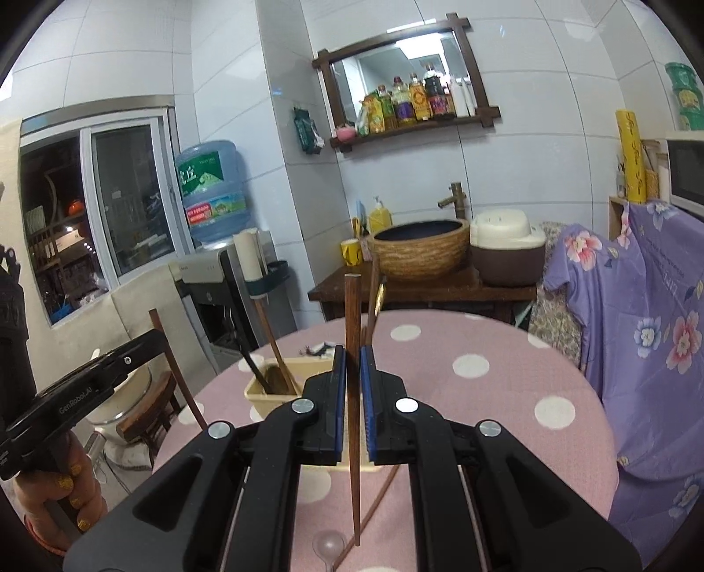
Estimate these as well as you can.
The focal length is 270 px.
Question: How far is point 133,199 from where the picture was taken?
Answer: about 87.3cm

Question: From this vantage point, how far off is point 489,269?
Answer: about 68.4cm

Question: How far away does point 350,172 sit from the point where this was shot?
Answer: about 122.9cm

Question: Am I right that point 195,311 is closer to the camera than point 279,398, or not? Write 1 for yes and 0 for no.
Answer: 0

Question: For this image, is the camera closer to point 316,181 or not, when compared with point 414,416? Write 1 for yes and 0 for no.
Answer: 0

